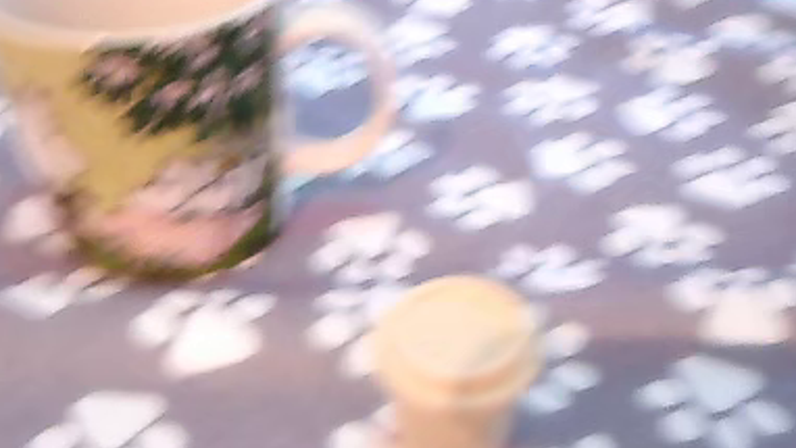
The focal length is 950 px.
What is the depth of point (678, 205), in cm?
30.0
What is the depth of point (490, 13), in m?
0.40
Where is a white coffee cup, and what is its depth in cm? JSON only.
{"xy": [459, 338], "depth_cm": 20.0}
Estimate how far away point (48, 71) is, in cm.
22.5
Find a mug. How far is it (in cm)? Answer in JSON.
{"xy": [171, 53], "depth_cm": 22.3}
